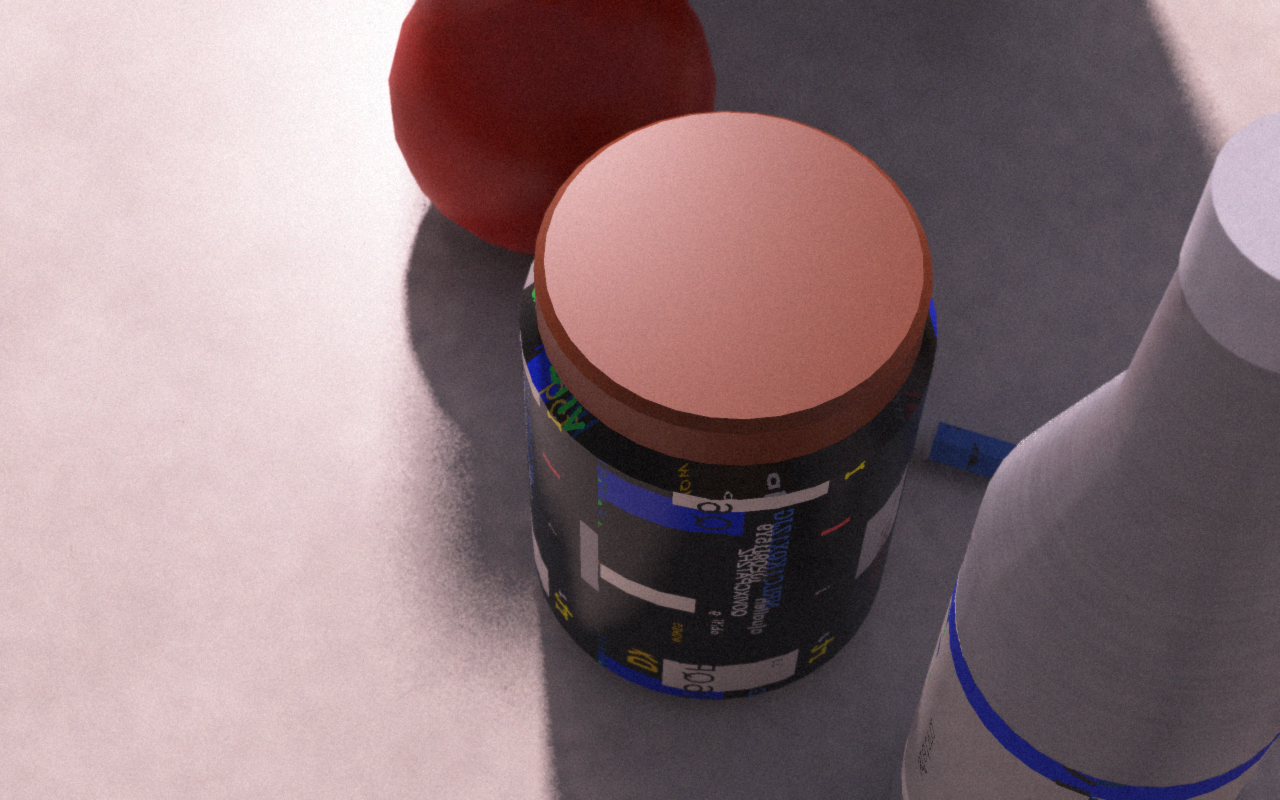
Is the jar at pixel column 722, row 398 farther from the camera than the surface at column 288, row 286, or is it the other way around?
the surface at column 288, row 286
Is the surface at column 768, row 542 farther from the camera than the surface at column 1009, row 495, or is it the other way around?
the surface at column 768, row 542
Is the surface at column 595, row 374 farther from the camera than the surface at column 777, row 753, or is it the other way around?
the surface at column 777, row 753
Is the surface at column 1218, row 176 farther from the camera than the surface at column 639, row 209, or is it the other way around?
the surface at column 639, row 209
